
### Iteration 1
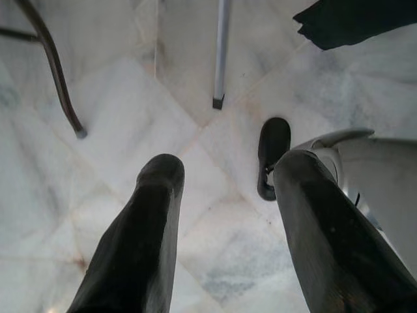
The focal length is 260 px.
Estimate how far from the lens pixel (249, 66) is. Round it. Pixel (249, 66) sits about 58 centimeters away.

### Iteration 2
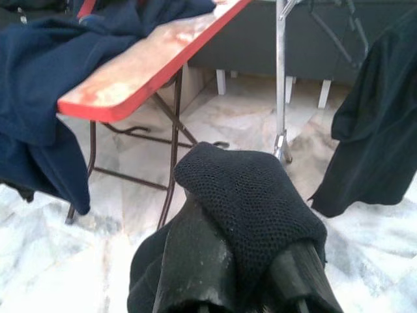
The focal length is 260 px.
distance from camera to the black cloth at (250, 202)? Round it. The black cloth at (250, 202) sits about 6 centimeters away.
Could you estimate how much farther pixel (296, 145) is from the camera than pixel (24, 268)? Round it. Just about 37 centimeters.
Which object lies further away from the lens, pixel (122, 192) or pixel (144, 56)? Pixel (122, 192), it's more distant.
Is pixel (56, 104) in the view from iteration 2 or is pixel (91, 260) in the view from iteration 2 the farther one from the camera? Pixel (91, 260) in the view from iteration 2 is further away.

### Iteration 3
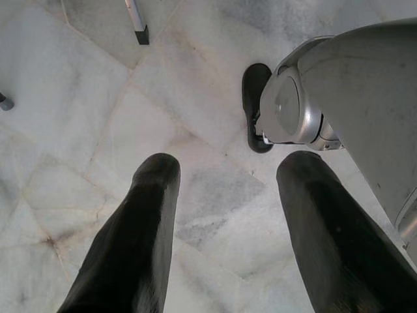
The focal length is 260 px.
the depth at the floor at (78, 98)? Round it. Around 59 centimeters.
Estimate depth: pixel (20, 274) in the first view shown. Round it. Roughly 73 centimeters.
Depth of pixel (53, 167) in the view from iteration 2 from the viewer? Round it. About 39 centimeters from the camera.
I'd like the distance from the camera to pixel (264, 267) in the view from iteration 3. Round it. 67 centimeters or so.
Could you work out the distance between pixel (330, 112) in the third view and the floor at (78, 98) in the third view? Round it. I get 56 centimeters.
